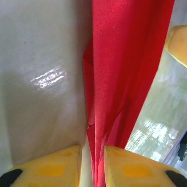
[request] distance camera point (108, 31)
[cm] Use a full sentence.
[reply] The distance from the camera to point (108, 31) comes out to 7.5 centimeters.
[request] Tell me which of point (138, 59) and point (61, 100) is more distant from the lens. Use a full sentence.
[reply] Between point (138, 59) and point (61, 100), the more distant from the lens is point (138, 59).
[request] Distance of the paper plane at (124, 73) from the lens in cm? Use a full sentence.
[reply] The scene depth at the paper plane at (124, 73) is 9.4 centimeters.
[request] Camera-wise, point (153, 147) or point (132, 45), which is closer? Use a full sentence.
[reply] Comparing how far point (153, 147) and point (132, 45) are from the camera, the nearer is point (132, 45).
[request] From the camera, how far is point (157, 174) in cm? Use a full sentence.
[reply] From the lens, point (157, 174) is about 6.2 centimeters away.
